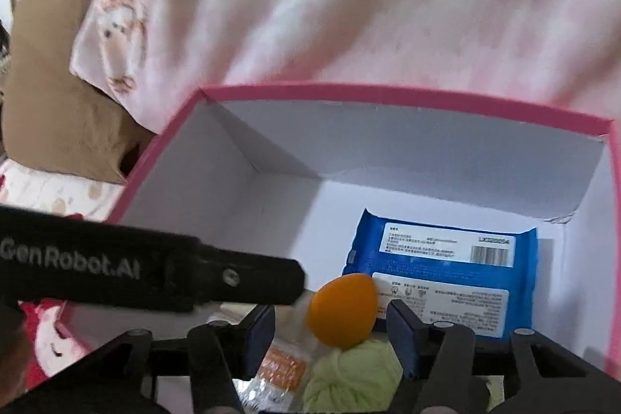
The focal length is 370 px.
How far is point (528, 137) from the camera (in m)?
0.18
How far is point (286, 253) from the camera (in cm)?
29.1
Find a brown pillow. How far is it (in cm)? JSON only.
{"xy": [52, 121], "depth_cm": 41.7}
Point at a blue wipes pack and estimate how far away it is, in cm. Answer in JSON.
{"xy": [448, 265], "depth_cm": 22.8}
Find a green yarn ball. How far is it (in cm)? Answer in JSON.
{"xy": [351, 376], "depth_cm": 16.4}
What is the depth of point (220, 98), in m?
0.26
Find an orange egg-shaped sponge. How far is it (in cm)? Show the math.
Position in the image: (344, 310)
Edges: (310, 301), (376, 317)
Size in pixels = √((376 - 310)² + (317 - 301)²) = 68 px
True size ≈ 4.1 cm
Depth = focal length · true size / size in pixels = 370 · 4.1 / 68 = 22.3 cm
